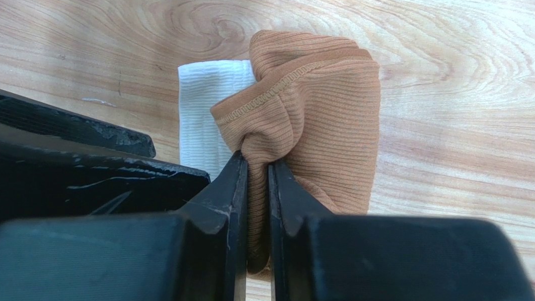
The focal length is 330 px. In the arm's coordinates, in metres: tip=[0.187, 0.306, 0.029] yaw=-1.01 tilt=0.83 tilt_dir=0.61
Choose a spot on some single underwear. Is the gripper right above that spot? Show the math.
Single underwear: pixel (322, 115)
Where the gripper would land: (263, 159)
Error right in the image ≈ 0.026 m
Error up in the image ≈ 0.024 m
Image right, in the arm's axes = (cos(yaw), sin(yaw)) = (cos(-1.01), sin(-1.01)) = (0.532, -0.847)
Image up, in the arm's axes = (-sin(yaw), cos(yaw)) = (0.847, 0.532)
Move = error right * image right + error up * image up = 0.026 * (0.532, -0.847) + 0.024 * (0.847, 0.532) = (0.034, -0.009) m
Target = tip + move = (0.187, 0.306) + (0.034, -0.009) = (0.221, 0.297) m
Length of the move = sqrt(0.034^2 + (-0.009)^2) = 0.035 m
Lined up (within 0.02 m)? 0.035 >= 0.02, so no
